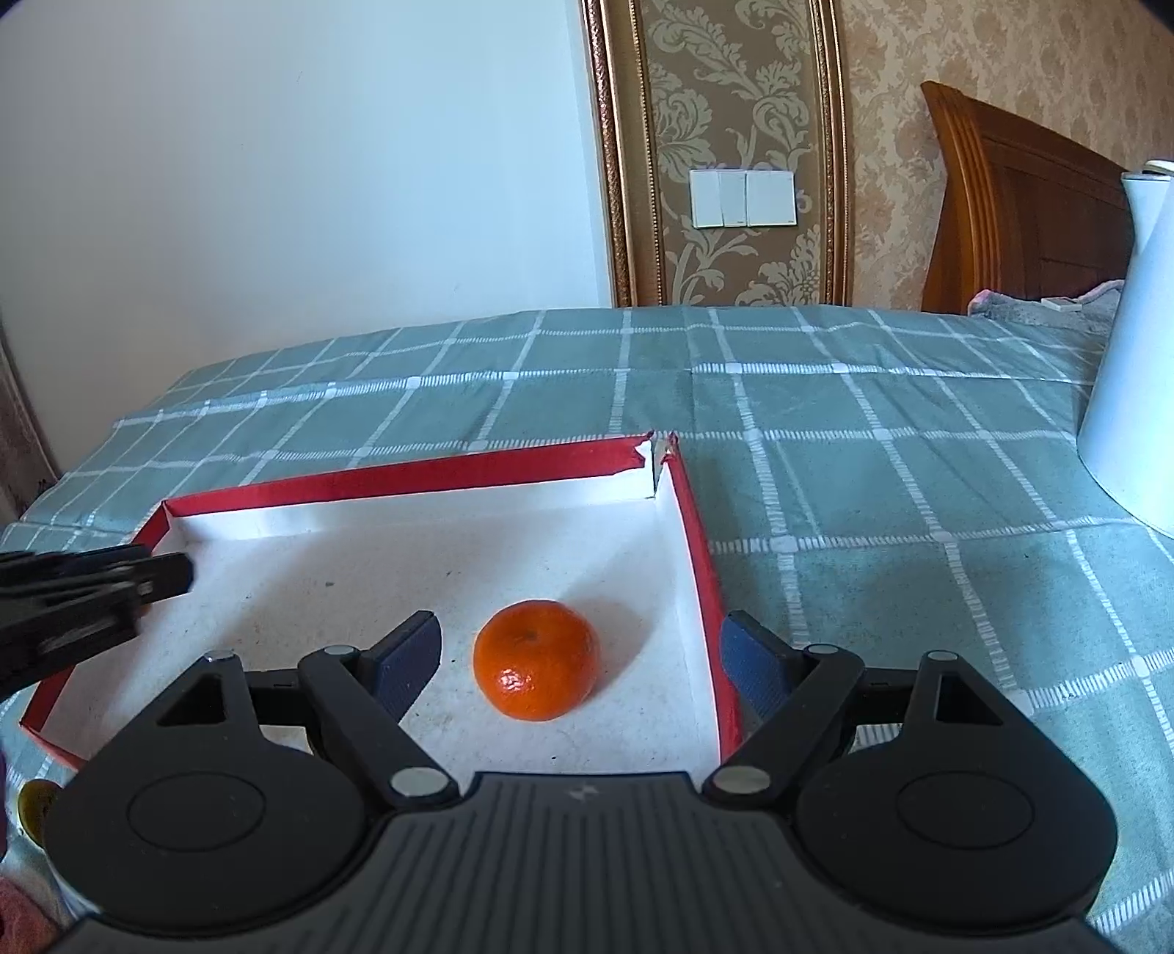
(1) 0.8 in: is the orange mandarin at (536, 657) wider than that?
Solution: Yes
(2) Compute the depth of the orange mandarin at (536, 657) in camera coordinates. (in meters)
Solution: 0.17 m from the camera.
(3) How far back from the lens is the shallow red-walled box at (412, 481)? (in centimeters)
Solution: The depth is 28 cm.
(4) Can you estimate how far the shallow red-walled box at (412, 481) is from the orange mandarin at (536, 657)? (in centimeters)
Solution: Estimated: 14 cm.
